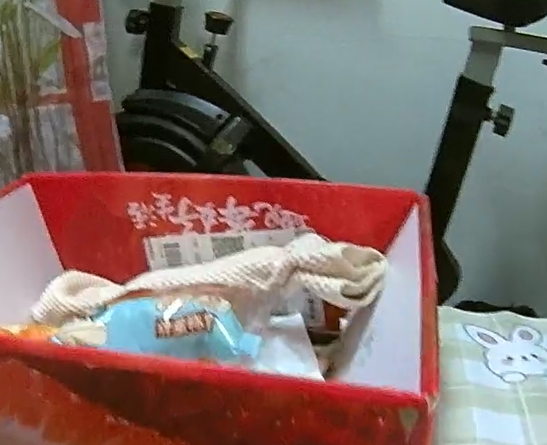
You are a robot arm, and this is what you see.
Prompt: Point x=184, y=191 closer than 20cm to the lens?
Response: no

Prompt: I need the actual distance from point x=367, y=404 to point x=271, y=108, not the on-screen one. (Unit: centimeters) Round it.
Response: 123

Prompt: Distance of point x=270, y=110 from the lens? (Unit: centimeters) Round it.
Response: 137

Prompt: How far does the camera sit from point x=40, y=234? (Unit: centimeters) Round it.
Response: 45

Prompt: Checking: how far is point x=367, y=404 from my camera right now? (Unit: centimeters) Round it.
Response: 19

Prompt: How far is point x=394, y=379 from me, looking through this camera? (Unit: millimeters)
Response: 233

